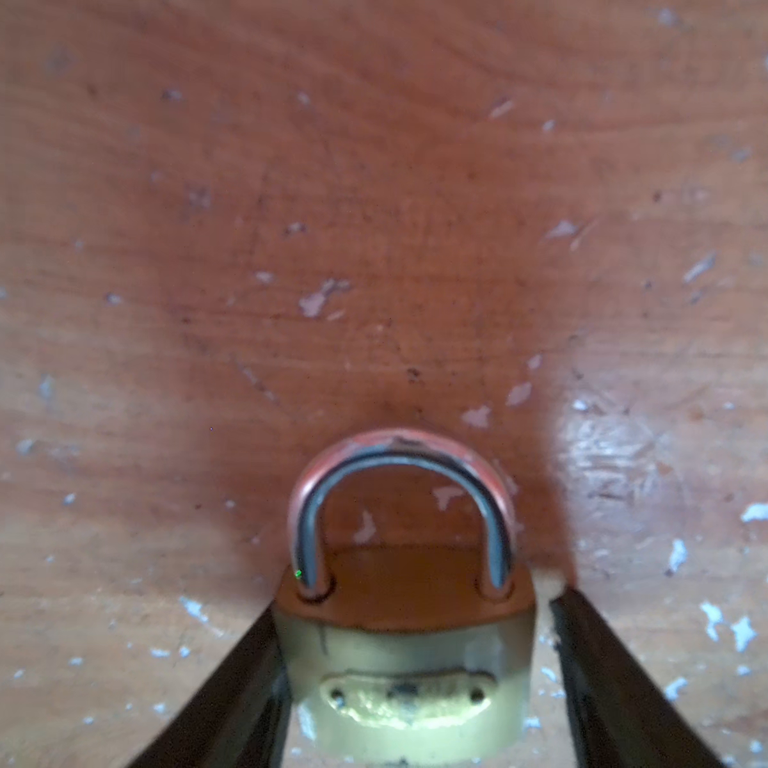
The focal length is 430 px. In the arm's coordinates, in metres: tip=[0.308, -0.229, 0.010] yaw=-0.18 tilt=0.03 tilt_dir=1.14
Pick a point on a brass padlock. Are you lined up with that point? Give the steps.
Brass padlock: at (406, 671)
Where the gripper would land: (421, 618)
Error right in the image ≈ -0.002 m
Error up in the image ≈ 0.011 m (measured parallel to the ground, though from here the point appears below the landing spot)
Image right, in the arm's axes = (cos(yaw), sin(yaw)) = (cos(-0.18), sin(-0.18)) = (0.984, -0.179)
Image up, in the arm's axes = (-sin(yaw), cos(yaw)) = (0.179, 0.984)
Move = error right × image right + error up × image up = -0.002 × (0.984, -0.179) + 0.011 × (0.179, 0.984) = (0.000, 0.011) m
Target = tip + move = (0.308, -0.229) + (0.000, 0.011) = (0.308, -0.218) m
Length of the move = √(0.000² + 0.011²) = 0.011 m
Lined up (within 0.02 m)? 0.011 < 0.02, so yes
